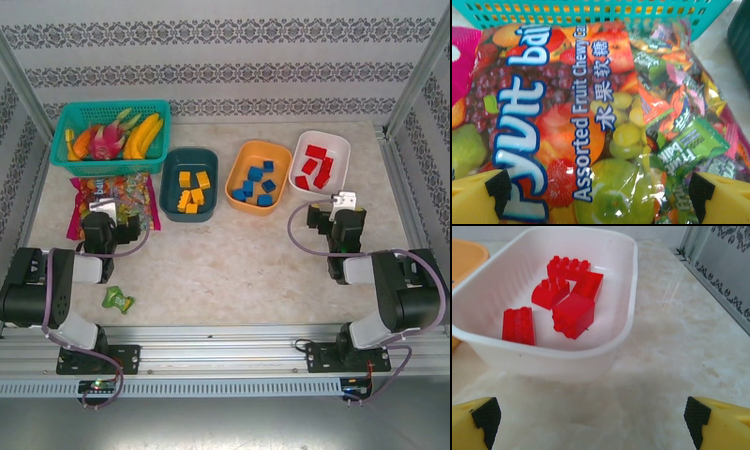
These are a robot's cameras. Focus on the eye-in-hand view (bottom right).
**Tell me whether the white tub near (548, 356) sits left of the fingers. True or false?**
true

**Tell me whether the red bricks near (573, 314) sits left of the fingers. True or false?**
true

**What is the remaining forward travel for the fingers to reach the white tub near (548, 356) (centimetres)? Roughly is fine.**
The white tub near (548, 356): 4 centimetres.

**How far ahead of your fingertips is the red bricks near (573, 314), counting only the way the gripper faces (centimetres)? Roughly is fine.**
13 centimetres.

